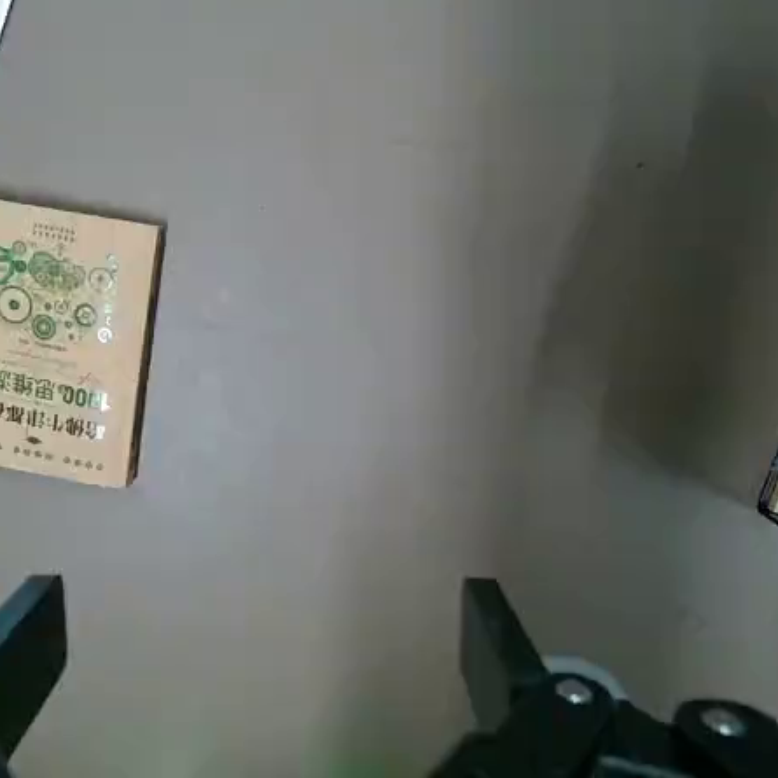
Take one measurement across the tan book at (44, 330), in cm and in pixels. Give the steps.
Actual size ≈ 22.9 cm
Edge pixels: (28, 471), (59, 211)
Apparent size = √((59 - 28)² + (471 - 211)²) = 262 px
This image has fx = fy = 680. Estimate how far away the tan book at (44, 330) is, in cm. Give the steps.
Distance from the camera = focal length · actual size / apparent size = 680 · 22.9 / 262 = 59.4 cm
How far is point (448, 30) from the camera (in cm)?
51.8
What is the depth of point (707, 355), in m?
0.556
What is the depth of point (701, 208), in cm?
53.2
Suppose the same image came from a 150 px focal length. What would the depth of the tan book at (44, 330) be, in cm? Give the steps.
Distance from the camera = focal length · actual size / apparent size = 150 · 22.9 / 262 = 13.1 cm
